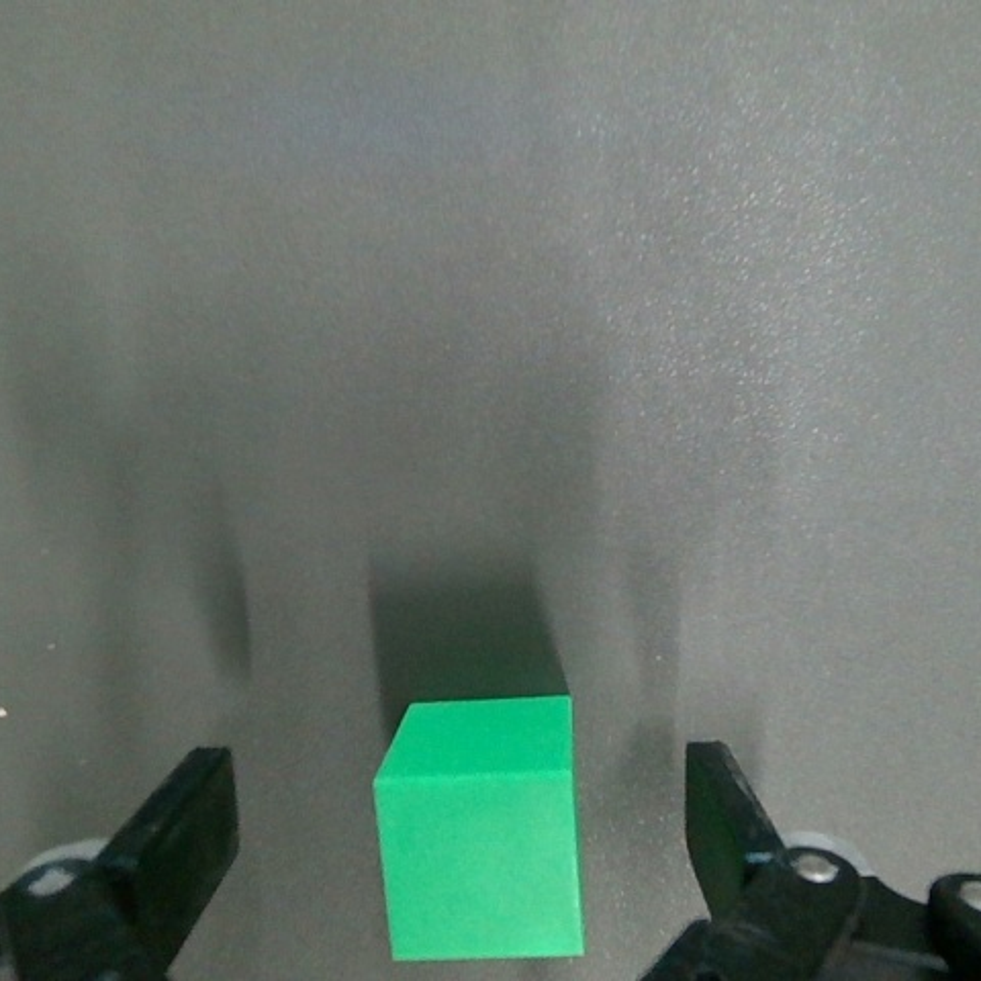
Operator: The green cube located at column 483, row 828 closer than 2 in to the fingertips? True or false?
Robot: True
